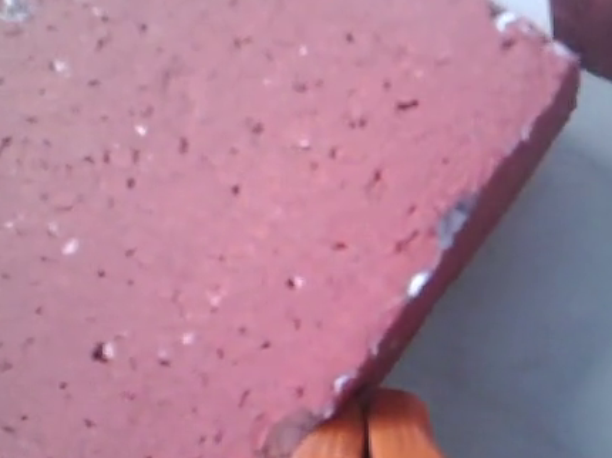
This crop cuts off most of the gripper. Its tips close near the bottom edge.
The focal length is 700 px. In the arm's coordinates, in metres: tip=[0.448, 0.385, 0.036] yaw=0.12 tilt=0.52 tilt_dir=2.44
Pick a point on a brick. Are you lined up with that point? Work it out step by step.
Brick: pixel (209, 162)
Where the gripper would land: (437, 398)
Error right in the picture ≈ -0.020 m
Error up in the picture ≈ 0.047 m
Picture right, in the arm's axes = (cos(yaw), sin(yaw)) = (cos(0.12), sin(0.12)) = (0.993, 0.120)
Picture up, in the arm's axes = (-sin(yaw), cos(yaw)) = (-0.120, 0.993)
Move = error right · picture right + error up · picture up = -0.020 · (0.993, 0.120) + 0.047 · (-0.120, 0.993) = (-0.025, 0.044) m
Target = tip + move = (0.448, 0.385) + (-0.025, 0.044) = (0.423, 0.429) m
Distance to move = √((-0.025)² + 0.044²) = 0.051 m
Lined up (within 0.02 m)? 0.051 ≥ 0.02, so no
